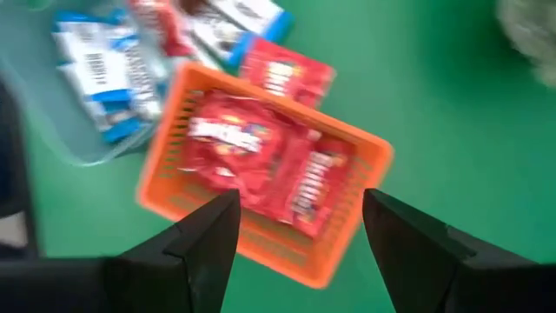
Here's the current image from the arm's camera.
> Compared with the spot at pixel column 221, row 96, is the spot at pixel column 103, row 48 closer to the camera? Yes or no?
No
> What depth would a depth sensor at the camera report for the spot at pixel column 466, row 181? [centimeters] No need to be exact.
23 centimeters
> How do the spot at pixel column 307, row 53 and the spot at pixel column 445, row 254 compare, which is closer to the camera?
The spot at pixel column 445, row 254
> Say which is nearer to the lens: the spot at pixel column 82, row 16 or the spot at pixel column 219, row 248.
The spot at pixel column 219, row 248
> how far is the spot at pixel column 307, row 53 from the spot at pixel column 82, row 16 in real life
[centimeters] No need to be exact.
20 centimeters
